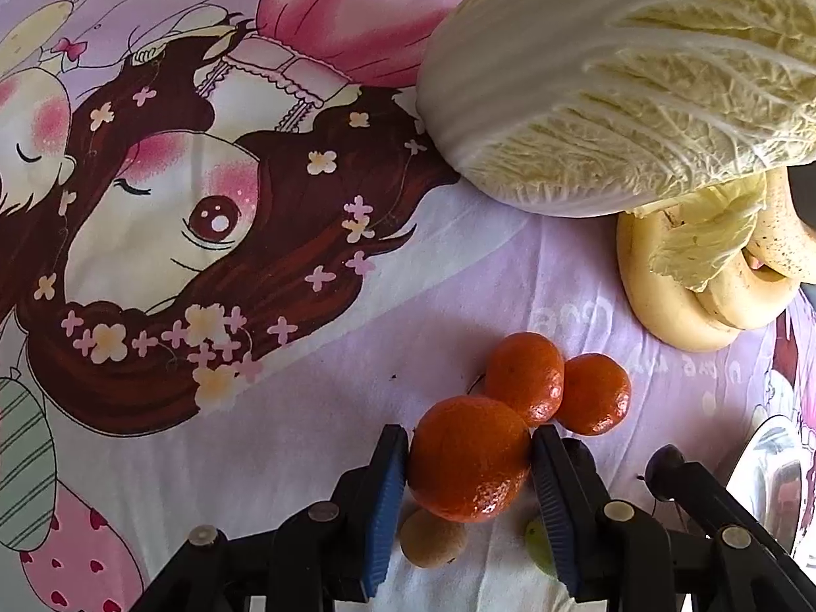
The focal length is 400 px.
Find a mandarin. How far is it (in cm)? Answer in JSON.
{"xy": [469, 452], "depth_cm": 10.9}
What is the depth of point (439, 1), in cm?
19.5
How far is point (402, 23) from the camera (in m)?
0.181
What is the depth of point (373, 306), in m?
0.153
